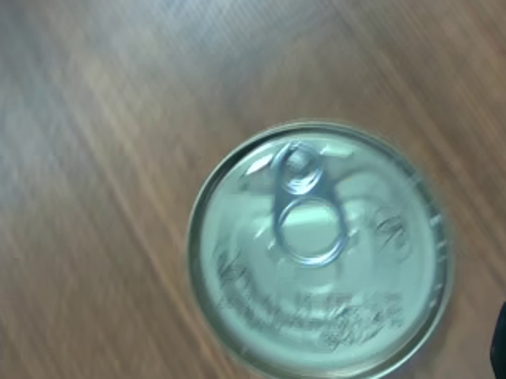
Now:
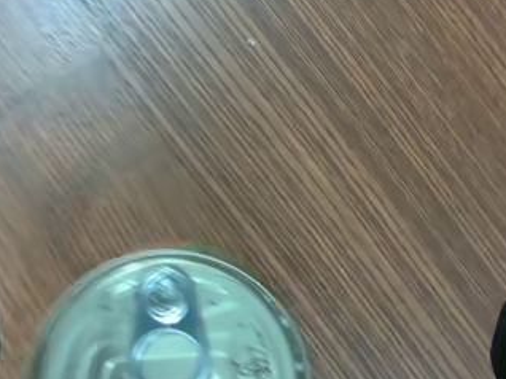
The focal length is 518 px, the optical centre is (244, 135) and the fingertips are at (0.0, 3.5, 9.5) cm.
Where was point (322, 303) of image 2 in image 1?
[484, 179]
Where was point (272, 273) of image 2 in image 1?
[434, 145]
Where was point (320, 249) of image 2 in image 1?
[485, 126]
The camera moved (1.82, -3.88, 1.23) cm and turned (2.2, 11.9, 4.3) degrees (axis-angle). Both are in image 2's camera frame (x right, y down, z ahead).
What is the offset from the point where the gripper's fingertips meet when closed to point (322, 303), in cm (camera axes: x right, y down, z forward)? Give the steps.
In image 1: (484, 179)
Lens distortion: small
With the camera's turn undone = (484, 179) rotated by (-2.2, -11.9, -4.3) degrees = (367, 182)
Disparity in y = 182 − 303 = -121 px
Pixels from centre = 182 − 135 = 47 px
Depth = (focal length × move down − pixels from centre × move ahead) ÷ disparity = (518 × (-3.88) − 47 × 1.23) ÷ (-121) = (-2009.84 − 57.81) ÷ (-121) = -2067.65 ÷ (-121) = 17.1 cm
Right of the camera = (x − centre x) × depth ÷ focal length = (322 − 244) × 17.1 ÷ 518 = 2.6 cm
Down from the camera = (y − centre y) × depth ÷ focal length = (303 − 135) × 17.1 ÷ 518 = 5.5 cm
Offset = (right, down, depth) − fingertips = (2.6, 5.5, 17.1) − (0.0, 3.5, 9.5) = (2.6, 2.0, 7.6) cm
If I closed now, would that point be between the fingertips? no
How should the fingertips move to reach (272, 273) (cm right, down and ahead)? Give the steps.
In image 1: (434, 145)
Lens distortion: small
With the camera's turn undone = (434, 145) rotated by (-2.2, -11.9, -4.3) degrees = (320, 154)
Disparity in y = 154 − 273 = -119 px
Pixels from centre = 154 − 135 = 19 px
Depth = (focal length × move down − pixels from centre × move ahead) ÷ disparity = (518 × (-3.88) − 19 × 1.23) ÷ (-119) = (-2009.84 − 23.37) ÷ (-119) = -2033.21 ÷ (-119) = 17.1 cm
Right of the camera = (x − centre x) × depth ÷ focal length = (272 − 244) × 17.1 ÷ 518 = 0.9 cm
Down from the camera = (y − centre y) × depth ÷ focal length = (273 − 135) × 17.1 ÷ 518 = 4.6 cm
Offset = (right, down, depth) − fingertips = (0.9, 4.6, 17.1) − (0.0, 3.5, 9.5) = (0.9, 1.1, 7.6) cm
If I closed now, would that point be between the fingertips? no
